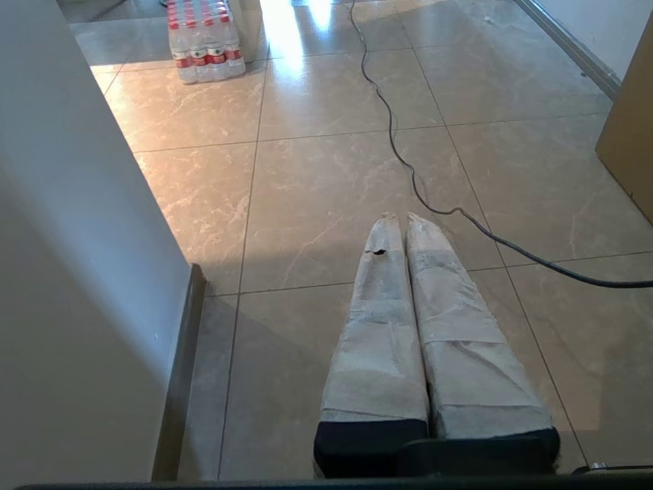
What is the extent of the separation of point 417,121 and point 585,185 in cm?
55.1

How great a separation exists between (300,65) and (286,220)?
35.69 inches

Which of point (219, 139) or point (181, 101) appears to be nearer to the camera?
point (219, 139)

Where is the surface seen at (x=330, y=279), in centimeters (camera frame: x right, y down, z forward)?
(1.1, 7.8, 100.2)

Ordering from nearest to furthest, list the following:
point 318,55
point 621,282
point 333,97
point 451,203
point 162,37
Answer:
point 621,282 → point 451,203 → point 333,97 → point 318,55 → point 162,37

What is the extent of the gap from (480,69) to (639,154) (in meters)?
0.784

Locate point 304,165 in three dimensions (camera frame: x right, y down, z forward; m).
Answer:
(-0.061, -0.232, 1.309)

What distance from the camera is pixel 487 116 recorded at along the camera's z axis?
1421 millimetres

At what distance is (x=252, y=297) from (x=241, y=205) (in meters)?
0.319

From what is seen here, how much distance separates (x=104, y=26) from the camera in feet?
7.387

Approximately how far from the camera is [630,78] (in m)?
1.038

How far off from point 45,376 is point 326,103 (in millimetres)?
1278

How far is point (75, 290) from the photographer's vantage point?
21.96 inches

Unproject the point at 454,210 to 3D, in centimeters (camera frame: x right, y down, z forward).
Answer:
(33.3, -8.9, 112.3)

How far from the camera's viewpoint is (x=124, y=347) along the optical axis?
65.9 cm

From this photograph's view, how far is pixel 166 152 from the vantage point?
141.8 cm

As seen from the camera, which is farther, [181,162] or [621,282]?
[181,162]

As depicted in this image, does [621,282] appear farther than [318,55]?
No

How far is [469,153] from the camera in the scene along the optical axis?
128.6 cm

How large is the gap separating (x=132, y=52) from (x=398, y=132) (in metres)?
1.329

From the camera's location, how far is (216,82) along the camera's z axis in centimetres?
173.3

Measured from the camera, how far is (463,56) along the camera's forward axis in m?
1.742

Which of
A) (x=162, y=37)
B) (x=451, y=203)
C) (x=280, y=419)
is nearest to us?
(x=280, y=419)
